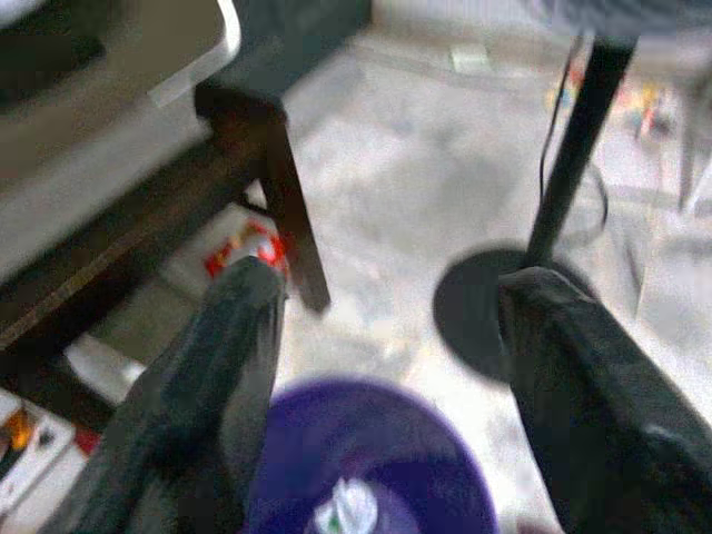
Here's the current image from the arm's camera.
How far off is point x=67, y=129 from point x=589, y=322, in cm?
Estimated: 38.3 cm.
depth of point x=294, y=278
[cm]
Point x=294, y=278 sits about 79.4 cm away.
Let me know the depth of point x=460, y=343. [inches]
Close to 30.9 in.
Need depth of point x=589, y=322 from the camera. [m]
Roughly 0.072 m from the viewpoint.
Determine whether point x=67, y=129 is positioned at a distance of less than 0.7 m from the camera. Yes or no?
yes
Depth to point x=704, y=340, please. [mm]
Roughly 762 mm from the viewpoint.
